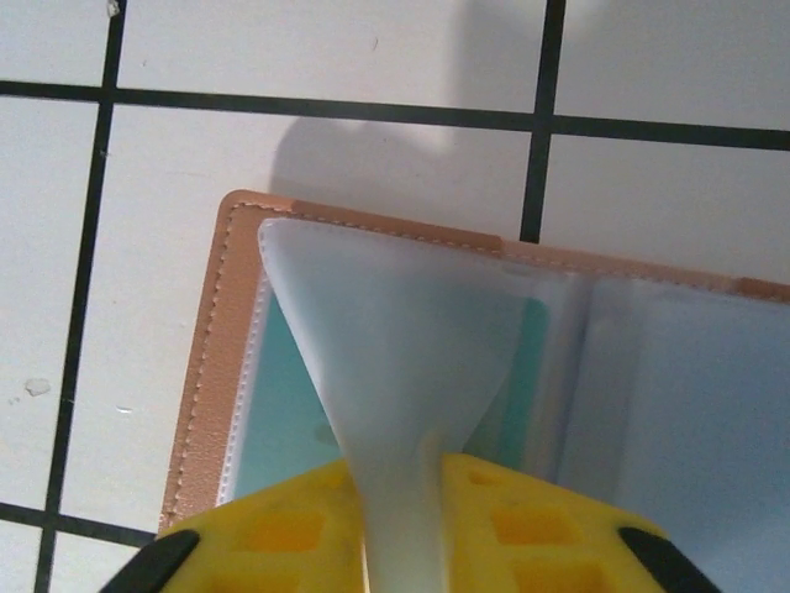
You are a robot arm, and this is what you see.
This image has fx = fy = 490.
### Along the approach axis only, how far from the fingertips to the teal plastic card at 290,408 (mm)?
About 15 millimetres along the axis.

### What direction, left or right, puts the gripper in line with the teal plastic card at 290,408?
The teal plastic card at 290,408? left.

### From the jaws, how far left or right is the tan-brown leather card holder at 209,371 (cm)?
Approximately 4.3 centimetres left.

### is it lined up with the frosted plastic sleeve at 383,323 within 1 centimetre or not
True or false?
false

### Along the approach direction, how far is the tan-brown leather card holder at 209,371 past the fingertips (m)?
The tan-brown leather card holder at 209,371 is 0.021 metres ahead.

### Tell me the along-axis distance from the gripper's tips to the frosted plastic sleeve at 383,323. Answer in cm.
Roughly 2.1 centimetres ahead of the tips.

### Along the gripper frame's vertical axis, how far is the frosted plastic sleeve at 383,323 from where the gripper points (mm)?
The gripper's vertical error to the frosted plastic sleeve at 383,323, expressed in its own frame, is 23 millimetres up.

